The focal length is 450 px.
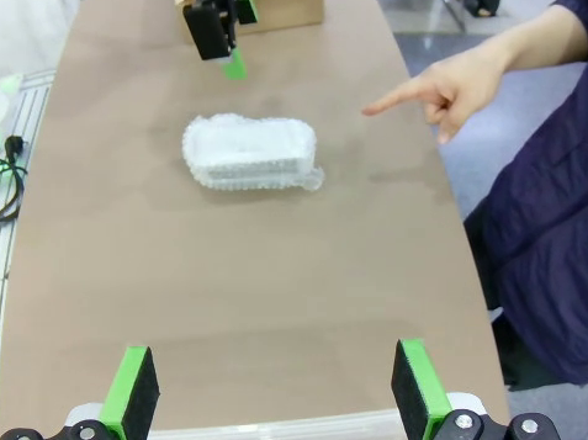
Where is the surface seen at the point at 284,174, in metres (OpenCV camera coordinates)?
(-0.011, -0.054, 0.530)

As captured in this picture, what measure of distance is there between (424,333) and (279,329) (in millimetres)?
162

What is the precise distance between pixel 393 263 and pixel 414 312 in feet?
0.210

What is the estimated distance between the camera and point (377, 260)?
520 mm

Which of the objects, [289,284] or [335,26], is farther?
[335,26]

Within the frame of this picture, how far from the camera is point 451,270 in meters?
0.511

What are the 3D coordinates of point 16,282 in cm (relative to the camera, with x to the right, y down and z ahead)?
(-36.5, 8.3, 51.0)

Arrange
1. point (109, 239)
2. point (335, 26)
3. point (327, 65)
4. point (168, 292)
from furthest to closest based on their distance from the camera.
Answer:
point (335, 26), point (327, 65), point (109, 239), point (168, 292)

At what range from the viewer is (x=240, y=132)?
0.510m

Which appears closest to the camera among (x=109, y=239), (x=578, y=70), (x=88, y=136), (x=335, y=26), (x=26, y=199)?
(x=109, y=239)

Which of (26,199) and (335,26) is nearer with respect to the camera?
(26,199)

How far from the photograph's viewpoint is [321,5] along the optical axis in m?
0.697

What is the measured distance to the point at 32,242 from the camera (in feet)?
1.767

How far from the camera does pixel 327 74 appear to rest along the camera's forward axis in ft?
2.199

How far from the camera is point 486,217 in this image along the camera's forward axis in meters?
0.684

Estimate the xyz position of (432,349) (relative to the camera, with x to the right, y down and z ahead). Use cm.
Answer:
(15.4, 14.2, 46.6)

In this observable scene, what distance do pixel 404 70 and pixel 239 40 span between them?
0.280 metres

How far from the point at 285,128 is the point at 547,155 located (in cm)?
33.5

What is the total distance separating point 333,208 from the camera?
21.81 inches

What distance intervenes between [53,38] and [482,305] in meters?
2.084

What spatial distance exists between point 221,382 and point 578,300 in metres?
0.440

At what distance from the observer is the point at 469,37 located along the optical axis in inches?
83.05

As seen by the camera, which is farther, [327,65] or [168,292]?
[327,65]
